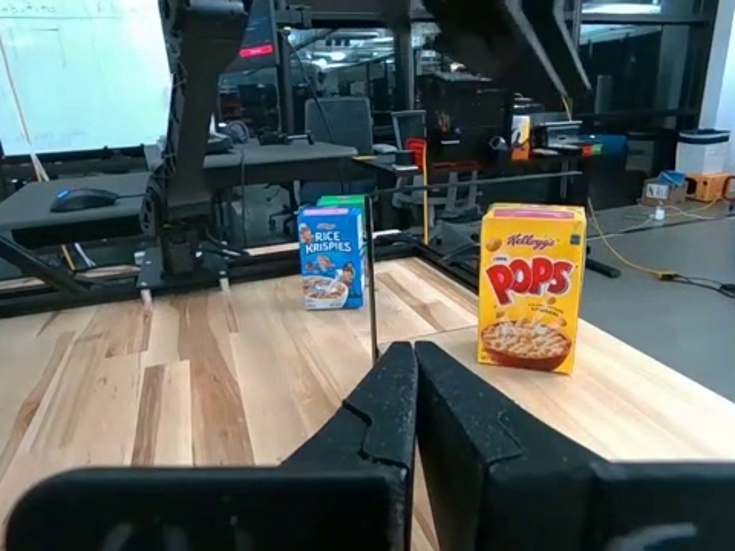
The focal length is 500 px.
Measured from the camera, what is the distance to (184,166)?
0.639 m

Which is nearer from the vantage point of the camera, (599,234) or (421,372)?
(421,372)

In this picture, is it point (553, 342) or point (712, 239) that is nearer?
point (553, 342)

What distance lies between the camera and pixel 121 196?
1124 mm

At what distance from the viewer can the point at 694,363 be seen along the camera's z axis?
2189mm

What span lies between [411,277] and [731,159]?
200.84 inches

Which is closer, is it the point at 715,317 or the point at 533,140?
the point at 715,317

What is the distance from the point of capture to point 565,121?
136.11 inches

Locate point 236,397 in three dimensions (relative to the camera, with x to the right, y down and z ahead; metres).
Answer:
(-0.120, 0.112, 0.454)

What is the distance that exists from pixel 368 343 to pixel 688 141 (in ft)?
16.626

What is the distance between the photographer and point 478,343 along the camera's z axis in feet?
1.333

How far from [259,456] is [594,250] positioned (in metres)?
3.835

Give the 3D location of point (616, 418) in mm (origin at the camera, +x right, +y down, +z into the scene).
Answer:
(163, 94, 322)

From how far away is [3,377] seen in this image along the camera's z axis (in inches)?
20.05

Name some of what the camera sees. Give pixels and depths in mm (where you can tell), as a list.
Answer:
- green box (352, 199)
- yellow box (532, 288): 382 mm
- blue box (329, 256): 619 mm

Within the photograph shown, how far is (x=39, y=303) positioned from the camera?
0.682 metres

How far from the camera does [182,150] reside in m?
0.619

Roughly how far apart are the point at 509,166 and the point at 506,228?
2655 mm
